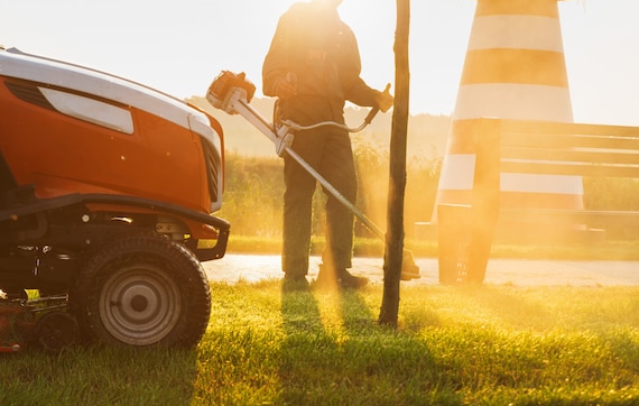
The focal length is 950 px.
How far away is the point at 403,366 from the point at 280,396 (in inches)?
25.9

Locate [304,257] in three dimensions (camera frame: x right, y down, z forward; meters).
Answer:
(-0.10, 0.37, 6.54)

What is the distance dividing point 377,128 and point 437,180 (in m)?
53.6

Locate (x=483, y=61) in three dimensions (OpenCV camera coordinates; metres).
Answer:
(1.71, -1.48, 9.90)

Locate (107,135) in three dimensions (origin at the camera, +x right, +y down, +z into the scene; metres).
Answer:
(-0.83, -0.26, 3.71)

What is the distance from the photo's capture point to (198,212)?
389 cm

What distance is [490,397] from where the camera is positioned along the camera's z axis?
339 centimetres

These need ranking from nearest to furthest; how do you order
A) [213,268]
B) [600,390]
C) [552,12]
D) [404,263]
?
1. [600,390]
2. [404,263]
3. [213,268]
4. [552,12]

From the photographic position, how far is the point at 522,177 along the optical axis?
9879mm

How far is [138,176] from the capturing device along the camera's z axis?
378 cm

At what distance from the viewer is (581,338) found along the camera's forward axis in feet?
14.1

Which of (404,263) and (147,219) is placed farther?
(404,263)

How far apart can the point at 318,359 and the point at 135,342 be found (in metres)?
0.72

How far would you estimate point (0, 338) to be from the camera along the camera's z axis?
375 centimetres

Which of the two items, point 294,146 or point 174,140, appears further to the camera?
point 294,146

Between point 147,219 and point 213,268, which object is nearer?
point 147,219

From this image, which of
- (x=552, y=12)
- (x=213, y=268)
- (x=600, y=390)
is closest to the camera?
(x=600, y=390)

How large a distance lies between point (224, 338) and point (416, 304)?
5.60 feet

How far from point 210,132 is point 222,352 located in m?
0.91

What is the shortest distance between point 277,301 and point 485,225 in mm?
1885

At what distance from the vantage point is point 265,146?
59.3 m

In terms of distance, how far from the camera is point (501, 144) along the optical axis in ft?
22.1

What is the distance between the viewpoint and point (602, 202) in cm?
1350
